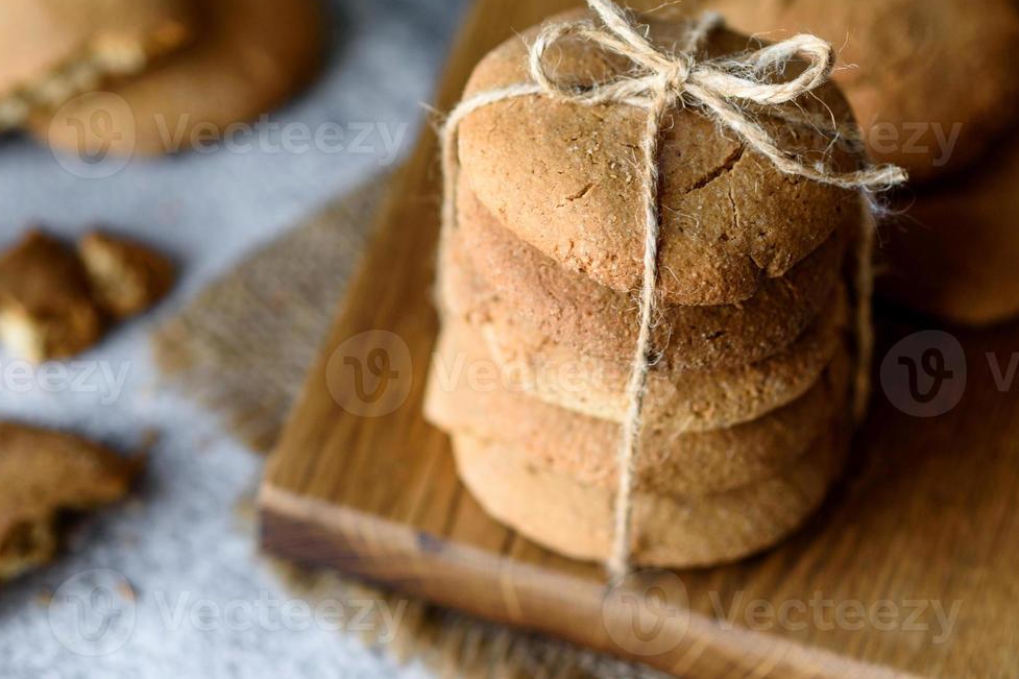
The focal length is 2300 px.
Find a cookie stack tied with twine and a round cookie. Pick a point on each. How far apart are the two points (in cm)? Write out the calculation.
Cookie stack tied with twine: at (650, 282), depth ≈ 31.7 cm
Round cookie: at (600, 440), depth ≈ 35.0 cm
Difference in the image plane ≈ 2.6 cm
Depth difference = 35.0 - 31.7 = 3.3 cm
Distance = √(difference in the image plane² + depth difference²) = √(2.6² + 3.3²) = 4.2 cm
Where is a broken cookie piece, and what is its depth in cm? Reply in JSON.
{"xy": [28, 33], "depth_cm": 44.3}
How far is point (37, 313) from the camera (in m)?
0.432
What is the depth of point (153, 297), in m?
0.443
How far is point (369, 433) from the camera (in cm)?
38.9
